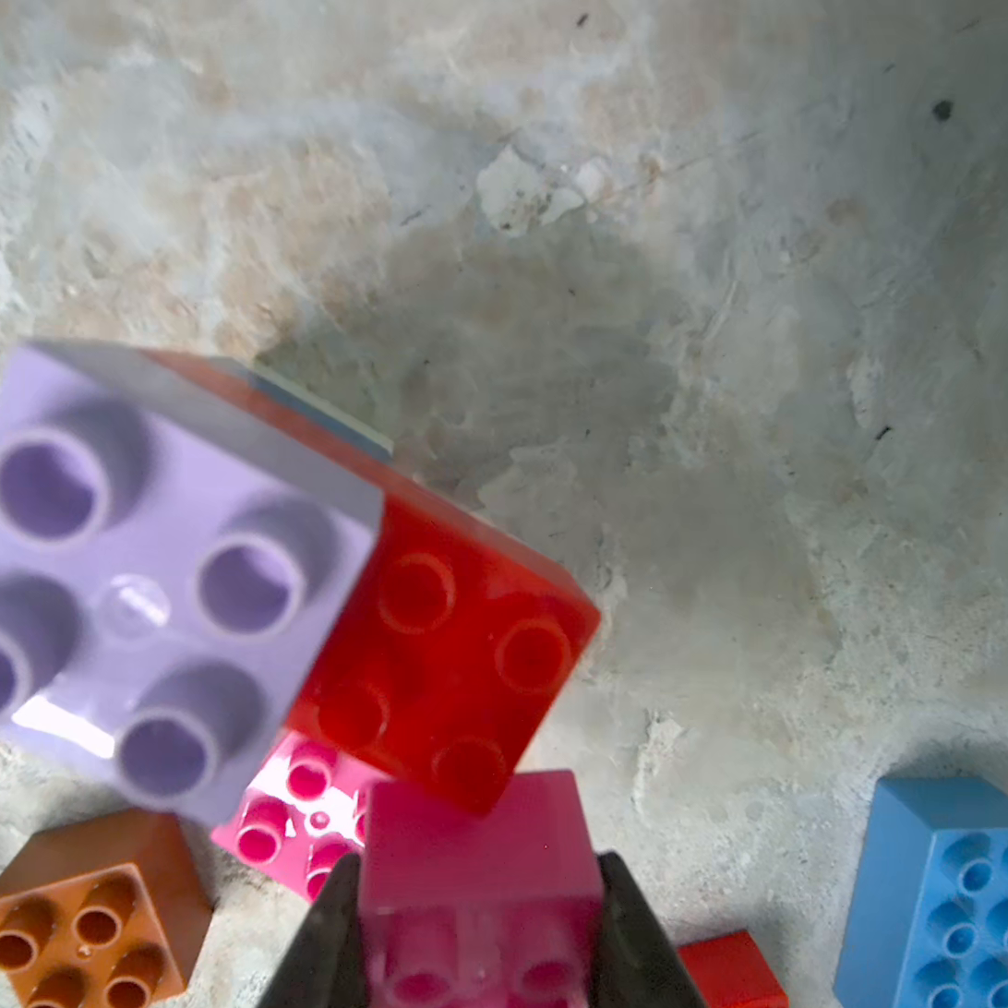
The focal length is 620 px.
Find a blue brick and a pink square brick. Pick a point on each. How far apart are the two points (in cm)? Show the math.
Blue brick: at (954, 864), depth ≈ 14.1 cm
Pink square brick: at (481, 891), depth ≈ 7.9 cm
Difference in the image plane ≈ 11.2 cm
Depth difference = 14.1 − 7.9 = 6.2 cm
Straight-line distance = √(difference in the image plane² + depth difference²) = √(11.2² + 6.2²) = 12.8 cm
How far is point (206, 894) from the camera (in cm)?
14.5
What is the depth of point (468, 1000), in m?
0.08
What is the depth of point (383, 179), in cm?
11.7
